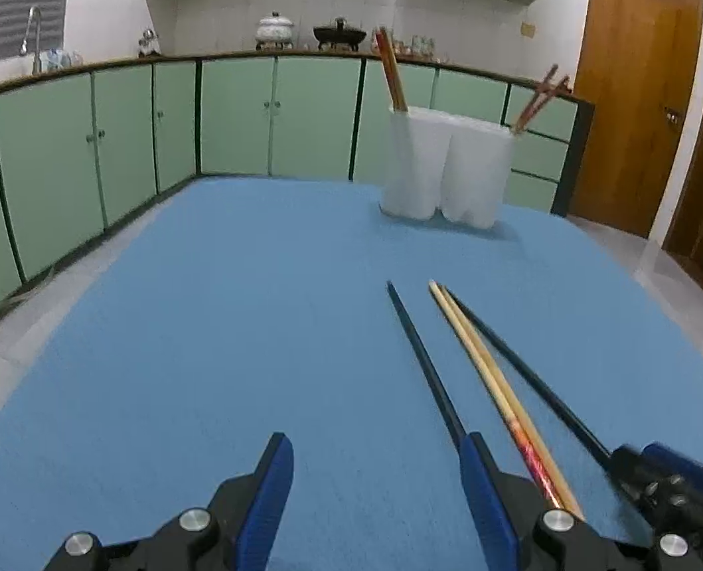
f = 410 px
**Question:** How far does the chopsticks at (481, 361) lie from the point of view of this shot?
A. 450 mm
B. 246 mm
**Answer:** B

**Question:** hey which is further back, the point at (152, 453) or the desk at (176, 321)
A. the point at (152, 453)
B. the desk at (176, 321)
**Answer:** B

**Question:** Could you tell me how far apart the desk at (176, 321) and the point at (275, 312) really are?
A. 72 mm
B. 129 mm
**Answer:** A

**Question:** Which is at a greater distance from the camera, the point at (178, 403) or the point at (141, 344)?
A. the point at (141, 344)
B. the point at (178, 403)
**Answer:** A

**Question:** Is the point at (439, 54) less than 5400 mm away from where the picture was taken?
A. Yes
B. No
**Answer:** A

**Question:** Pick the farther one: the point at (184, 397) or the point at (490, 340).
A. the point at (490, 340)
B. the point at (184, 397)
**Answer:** A

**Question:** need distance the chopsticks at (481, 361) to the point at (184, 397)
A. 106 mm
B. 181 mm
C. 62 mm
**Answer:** B

